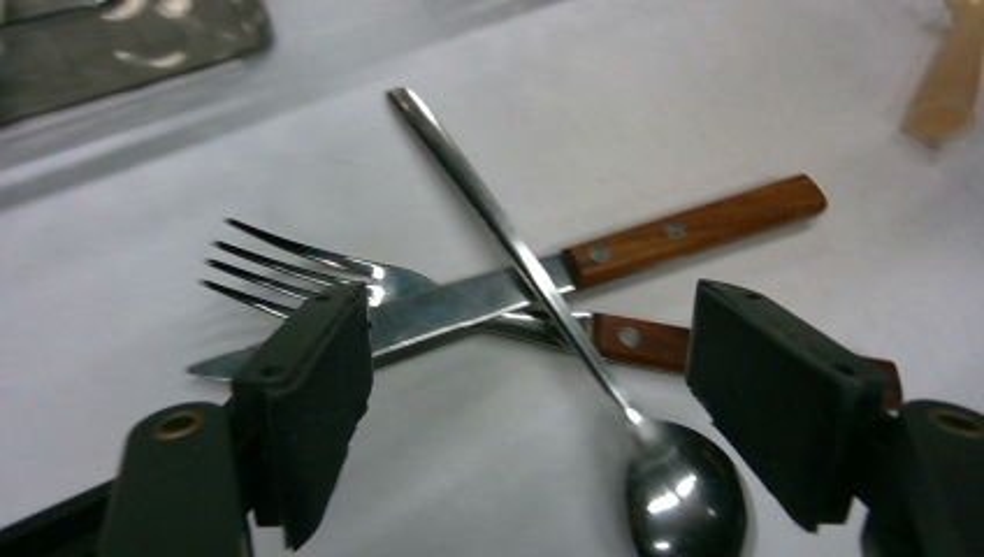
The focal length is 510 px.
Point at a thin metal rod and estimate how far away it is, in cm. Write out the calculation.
Position in the image: (404, 98)
Edge pixels: (399, 89), (642, 420)
Size in the image = √((642 - 399)² + (420 - 89)²) = 411 px
Real size ≈ 13.1 cm
Depth = focal length · real size / size in the image = 510 · 13.1 / 411 = 16.3 cm
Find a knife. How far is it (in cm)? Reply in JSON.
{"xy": [460, 305], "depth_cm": 14.5}
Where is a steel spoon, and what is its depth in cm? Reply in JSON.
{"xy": [685, 495], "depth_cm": 12.8}
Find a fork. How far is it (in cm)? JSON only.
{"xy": [641, 342], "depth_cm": 14.5}
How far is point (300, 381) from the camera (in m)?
0.065
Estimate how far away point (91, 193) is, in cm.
14.7
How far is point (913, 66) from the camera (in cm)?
21.9
